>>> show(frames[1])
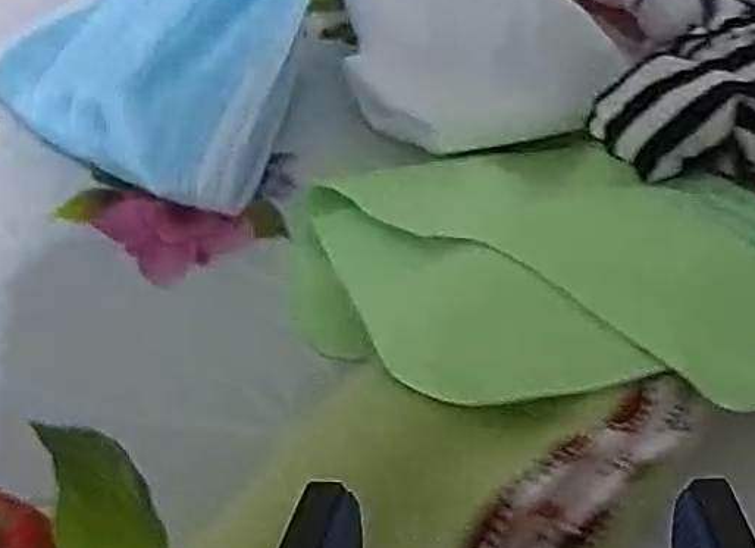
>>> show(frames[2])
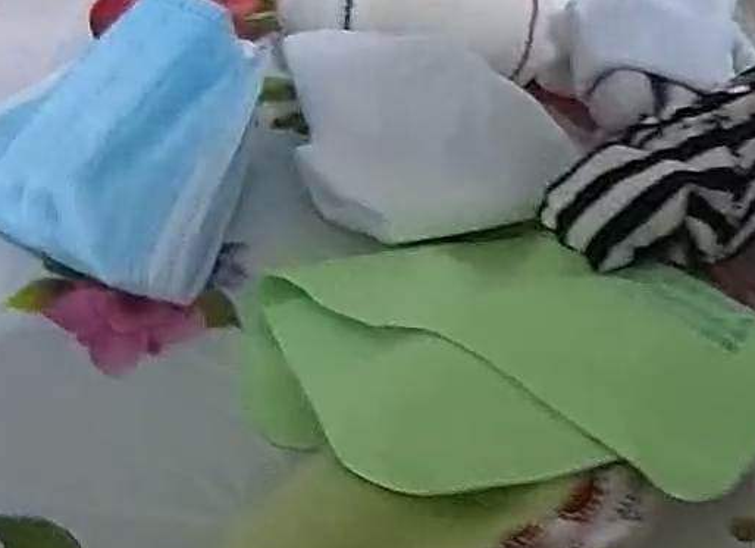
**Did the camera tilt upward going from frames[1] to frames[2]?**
yes

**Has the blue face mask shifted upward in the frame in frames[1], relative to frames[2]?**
yes

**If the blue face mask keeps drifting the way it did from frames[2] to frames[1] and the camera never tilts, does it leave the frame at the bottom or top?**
top

